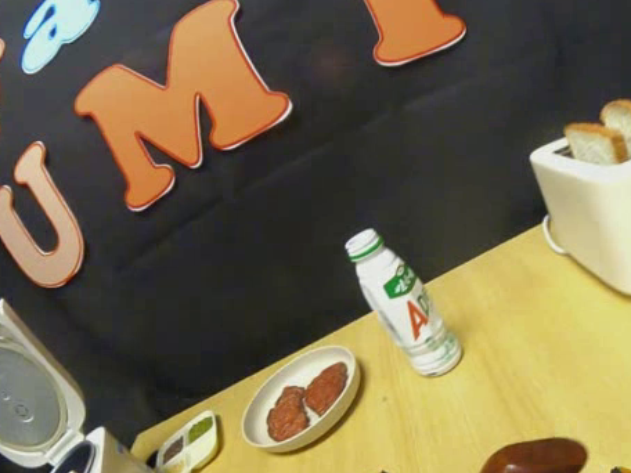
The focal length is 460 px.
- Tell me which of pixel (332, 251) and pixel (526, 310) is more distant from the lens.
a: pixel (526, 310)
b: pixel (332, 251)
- b
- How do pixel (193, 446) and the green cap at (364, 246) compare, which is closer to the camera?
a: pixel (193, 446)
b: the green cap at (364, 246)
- b
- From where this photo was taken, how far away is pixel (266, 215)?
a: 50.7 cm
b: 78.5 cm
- b
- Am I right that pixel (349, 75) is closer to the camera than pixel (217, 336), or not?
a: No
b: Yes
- b
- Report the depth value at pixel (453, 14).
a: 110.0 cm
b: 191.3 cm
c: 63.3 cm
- c
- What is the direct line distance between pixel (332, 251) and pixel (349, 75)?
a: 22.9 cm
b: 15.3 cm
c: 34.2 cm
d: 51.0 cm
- c
